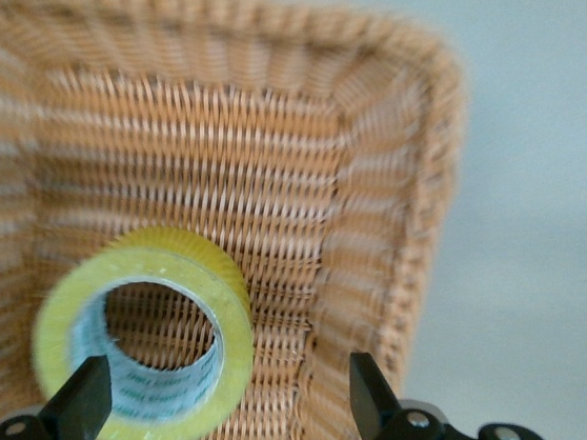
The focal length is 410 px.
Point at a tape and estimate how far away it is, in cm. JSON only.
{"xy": [166, 408], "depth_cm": 20.7}
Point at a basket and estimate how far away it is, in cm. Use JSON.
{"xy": [97, 105], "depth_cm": 22.7}
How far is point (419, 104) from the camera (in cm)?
17.8
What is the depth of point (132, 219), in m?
0.24
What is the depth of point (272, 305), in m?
0.25
